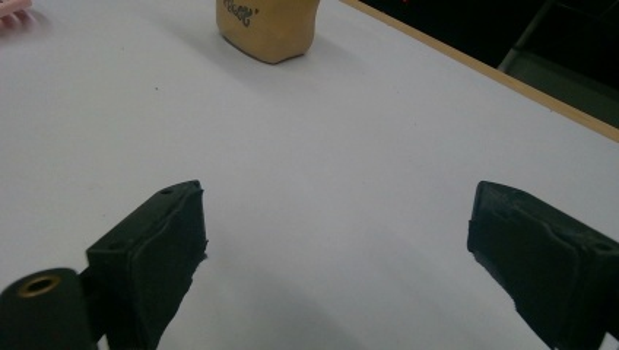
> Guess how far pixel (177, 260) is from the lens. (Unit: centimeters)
roughly 7.6 centimetres
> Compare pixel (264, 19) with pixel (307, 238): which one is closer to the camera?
pixel (307, 238)
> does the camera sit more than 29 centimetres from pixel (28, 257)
no
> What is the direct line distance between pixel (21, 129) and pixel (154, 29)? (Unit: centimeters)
roughly 14.1 centimetres
